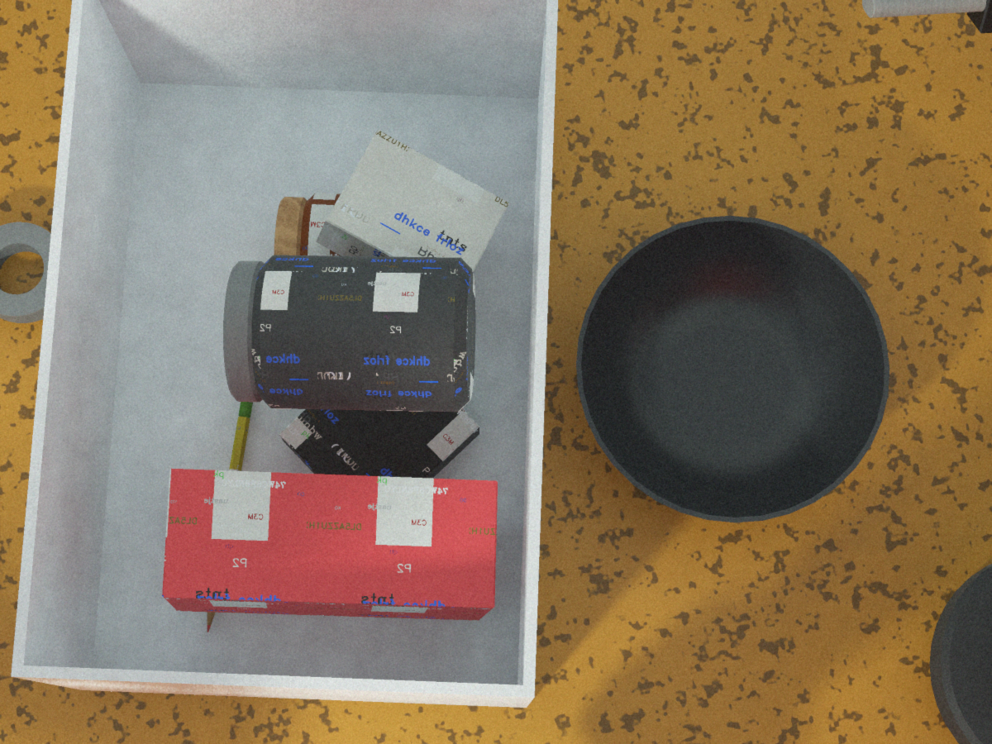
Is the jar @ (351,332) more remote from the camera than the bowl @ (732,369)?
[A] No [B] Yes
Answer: A
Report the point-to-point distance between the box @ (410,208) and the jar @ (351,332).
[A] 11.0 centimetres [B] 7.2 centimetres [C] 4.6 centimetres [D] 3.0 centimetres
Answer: A
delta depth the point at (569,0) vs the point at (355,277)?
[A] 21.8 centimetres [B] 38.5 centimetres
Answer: A
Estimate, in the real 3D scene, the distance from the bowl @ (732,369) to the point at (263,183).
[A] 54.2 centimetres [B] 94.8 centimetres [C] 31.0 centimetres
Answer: C
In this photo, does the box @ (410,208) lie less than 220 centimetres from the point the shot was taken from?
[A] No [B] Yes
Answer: B
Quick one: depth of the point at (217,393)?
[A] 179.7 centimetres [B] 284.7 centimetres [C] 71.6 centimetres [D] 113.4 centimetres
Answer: D
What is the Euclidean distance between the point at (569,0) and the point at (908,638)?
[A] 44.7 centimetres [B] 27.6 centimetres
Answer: A
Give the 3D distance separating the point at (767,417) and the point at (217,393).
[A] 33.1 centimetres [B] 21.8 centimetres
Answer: A
